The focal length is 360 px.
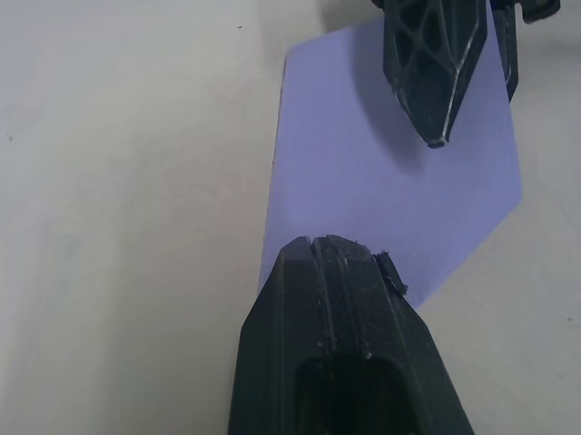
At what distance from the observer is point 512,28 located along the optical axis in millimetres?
116

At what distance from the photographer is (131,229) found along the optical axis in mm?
116

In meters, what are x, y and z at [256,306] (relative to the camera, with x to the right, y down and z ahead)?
(-0.007, 0.017, 0.069)

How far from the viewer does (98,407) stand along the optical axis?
90 millimetres

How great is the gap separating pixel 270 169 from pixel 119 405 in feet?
0.27

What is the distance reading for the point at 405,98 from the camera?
0.10 m

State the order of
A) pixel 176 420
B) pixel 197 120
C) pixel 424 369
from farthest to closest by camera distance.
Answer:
pixel 197 120
pixel 176 420
pixel 424 369

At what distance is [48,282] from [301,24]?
5.77 inches

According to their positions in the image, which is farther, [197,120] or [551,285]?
[197,120]

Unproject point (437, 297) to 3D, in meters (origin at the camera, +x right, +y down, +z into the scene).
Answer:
(0.040, 0.022, 0.097)

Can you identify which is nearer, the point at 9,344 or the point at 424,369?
the point at 424,369

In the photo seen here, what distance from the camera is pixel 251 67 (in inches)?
6.01

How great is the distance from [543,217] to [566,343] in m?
0.04

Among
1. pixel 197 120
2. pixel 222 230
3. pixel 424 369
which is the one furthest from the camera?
pixel 197 120

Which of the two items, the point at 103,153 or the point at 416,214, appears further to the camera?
the point at 103,153

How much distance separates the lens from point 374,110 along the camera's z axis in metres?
0.12

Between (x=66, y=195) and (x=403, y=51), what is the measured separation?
4.70 inches

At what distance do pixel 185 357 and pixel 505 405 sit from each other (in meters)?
0.08

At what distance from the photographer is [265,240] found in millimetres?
109

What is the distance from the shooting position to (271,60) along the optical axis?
0.503 feet

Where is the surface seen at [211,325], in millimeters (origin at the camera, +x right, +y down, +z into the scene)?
(-22, 30, 99)

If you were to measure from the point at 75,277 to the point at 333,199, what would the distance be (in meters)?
0.08

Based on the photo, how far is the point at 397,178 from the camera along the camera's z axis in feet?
0.35
